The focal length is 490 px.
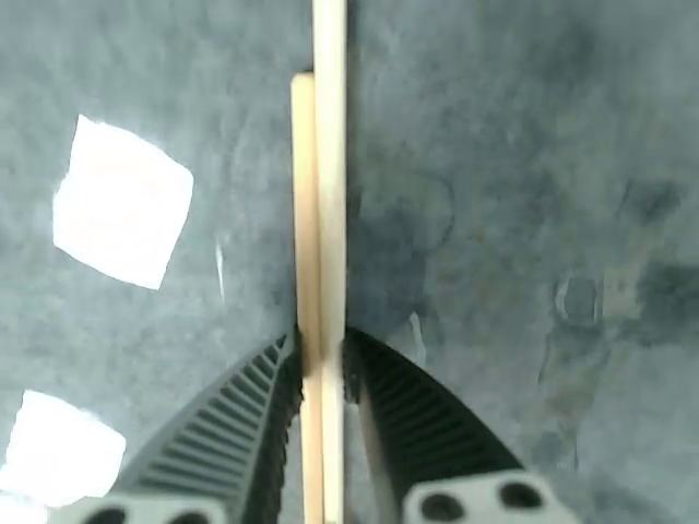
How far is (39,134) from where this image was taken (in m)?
0.097

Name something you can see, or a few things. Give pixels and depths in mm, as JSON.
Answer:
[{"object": "chopsticks", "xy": [329, 164], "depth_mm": 97}, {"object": "grey worktop", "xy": [524, 164], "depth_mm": 102}]

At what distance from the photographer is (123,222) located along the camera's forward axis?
0.105 metres

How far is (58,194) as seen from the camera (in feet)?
0.336

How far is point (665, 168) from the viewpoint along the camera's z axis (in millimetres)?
102

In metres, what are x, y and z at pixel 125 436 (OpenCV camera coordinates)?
(-0.059, 0.046, 0.130)

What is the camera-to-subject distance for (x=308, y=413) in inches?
4.75

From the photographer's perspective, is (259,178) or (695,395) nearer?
(259,178)

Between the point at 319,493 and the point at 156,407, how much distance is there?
49 mm

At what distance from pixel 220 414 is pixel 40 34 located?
77mm

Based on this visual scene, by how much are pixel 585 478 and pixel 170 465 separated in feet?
0.379

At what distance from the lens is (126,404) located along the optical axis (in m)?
0.126

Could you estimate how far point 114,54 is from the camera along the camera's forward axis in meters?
0.091

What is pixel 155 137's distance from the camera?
9.8cm

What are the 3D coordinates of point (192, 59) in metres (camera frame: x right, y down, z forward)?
(-0.029, -0.038, 0.092)

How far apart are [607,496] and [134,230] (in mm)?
146

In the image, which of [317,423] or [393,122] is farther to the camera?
[317,423]
